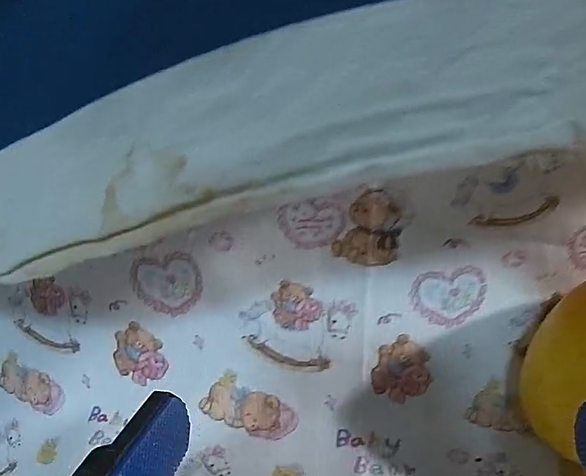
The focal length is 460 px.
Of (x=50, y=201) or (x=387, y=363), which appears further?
(x=387, y=363)

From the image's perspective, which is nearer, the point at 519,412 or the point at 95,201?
the point at 95,201

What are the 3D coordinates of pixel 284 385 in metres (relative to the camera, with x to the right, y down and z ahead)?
(-0.005, 0.071, 0.217)

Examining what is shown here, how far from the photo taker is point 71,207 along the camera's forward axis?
123 mm

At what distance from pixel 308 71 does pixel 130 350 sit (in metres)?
0.172

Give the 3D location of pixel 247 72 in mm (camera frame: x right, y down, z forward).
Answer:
(-12, -41, 109)

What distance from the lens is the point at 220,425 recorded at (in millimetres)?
210

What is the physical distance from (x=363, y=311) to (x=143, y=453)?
5.36 inches

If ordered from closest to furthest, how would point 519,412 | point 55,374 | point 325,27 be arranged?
point 325,27
point 519,412
point 55,374

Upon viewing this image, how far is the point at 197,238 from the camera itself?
0.659 ft

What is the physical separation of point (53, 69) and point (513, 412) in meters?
0.237

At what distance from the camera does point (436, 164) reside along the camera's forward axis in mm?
109

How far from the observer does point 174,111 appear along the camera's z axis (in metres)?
0.114

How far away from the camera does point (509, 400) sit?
0.201 m

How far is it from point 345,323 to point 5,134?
16.2 centimetres

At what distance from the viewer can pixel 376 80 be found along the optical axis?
0.342 feet

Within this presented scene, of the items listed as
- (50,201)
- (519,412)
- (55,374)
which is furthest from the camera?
(55,374)

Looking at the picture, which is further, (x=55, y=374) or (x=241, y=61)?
(x=55, y=374)

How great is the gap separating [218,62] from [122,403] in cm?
18.3

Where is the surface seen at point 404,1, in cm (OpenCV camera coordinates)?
(2.4, -5.6, 9.7)

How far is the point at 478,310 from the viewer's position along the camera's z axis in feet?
0.671

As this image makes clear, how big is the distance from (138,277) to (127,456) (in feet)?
0.436

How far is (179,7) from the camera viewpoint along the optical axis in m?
0.106
